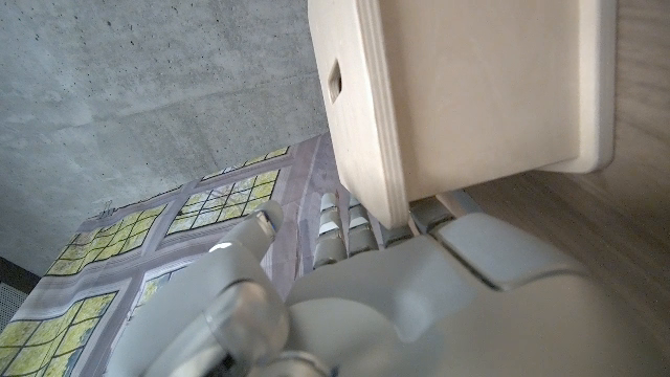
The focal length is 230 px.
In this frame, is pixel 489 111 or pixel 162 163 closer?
pixel 489 111

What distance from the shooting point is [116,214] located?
2.541 ft

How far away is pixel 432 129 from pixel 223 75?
0.854 m

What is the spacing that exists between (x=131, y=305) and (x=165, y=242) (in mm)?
151

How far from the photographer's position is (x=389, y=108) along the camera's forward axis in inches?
3.31

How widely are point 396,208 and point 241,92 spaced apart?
0.862m

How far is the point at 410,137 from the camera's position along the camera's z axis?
0.090 metres

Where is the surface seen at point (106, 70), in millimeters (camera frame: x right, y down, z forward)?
(-674, -343, 701)

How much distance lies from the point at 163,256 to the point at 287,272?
332 millimetres

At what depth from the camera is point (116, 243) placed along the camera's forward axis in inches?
25.78

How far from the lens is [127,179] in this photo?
915mm

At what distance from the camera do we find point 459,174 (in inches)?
3.75

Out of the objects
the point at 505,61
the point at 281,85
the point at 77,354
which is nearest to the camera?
the point at 505,61

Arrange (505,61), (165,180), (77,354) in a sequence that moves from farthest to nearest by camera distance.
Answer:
1. (165,180)
2. (77,354)
3. (505,61)

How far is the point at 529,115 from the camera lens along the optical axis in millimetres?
96

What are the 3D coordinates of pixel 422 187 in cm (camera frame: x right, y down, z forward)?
(3.7, -0.2, 9.3)

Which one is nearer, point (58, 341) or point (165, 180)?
point (58, 341)

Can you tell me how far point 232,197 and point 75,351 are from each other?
1.339 feet

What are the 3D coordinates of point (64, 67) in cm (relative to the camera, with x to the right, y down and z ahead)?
(-77.1, -33.9, 67.7)

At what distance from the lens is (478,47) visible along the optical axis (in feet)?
0.287

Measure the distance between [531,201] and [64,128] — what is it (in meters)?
1.197

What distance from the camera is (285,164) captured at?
0.749 meters

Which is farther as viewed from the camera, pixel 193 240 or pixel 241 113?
pixel 241 113
